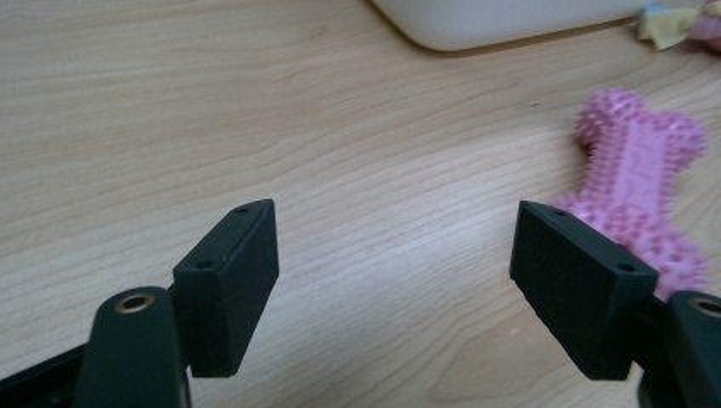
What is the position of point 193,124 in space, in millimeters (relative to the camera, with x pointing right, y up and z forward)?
(-83, 39, 183)

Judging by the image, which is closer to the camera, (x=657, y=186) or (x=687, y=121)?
(x=657, y=186)

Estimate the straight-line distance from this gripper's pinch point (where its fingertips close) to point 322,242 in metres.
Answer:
0.048

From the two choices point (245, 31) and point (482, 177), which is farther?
point (245, 31)

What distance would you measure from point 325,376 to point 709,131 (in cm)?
26.8

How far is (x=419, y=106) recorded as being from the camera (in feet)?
0.688

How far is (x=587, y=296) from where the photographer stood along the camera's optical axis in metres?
0.071

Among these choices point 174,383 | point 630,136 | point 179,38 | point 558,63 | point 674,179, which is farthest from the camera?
point 558,63

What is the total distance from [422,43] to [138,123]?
0.560ft

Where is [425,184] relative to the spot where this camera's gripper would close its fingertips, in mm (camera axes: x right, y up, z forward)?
(21, 16, 63)

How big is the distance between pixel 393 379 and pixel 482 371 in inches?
1.24

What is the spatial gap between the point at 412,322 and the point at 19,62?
0.243 m

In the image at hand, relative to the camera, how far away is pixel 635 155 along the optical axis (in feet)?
0.526

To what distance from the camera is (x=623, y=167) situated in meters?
0.155

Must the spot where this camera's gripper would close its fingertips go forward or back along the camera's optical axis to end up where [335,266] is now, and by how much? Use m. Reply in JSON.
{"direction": "forward", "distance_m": 0.033}

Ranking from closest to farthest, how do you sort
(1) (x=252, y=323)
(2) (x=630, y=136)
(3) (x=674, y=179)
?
1. (1) (x=252, y=323)
2. (2) (x=630, y=136)
3. (3) (x=674, y=179)

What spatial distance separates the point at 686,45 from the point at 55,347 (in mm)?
432

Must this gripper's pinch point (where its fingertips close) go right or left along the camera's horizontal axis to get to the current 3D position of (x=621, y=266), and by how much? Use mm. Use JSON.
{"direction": "right", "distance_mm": 38}

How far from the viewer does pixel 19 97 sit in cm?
18.1

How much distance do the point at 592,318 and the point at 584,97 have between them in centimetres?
21.0

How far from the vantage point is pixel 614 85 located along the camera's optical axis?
0.244m

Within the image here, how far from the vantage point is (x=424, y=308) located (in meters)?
0.139

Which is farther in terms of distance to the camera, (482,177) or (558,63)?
(558,63)

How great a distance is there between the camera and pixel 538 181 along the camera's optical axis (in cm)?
18.4

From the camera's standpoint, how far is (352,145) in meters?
0.186

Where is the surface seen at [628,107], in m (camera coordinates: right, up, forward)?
(0.133, 0.047, 0.180)

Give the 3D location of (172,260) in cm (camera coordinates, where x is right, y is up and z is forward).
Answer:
(-7.1, -2.2, 14.0)
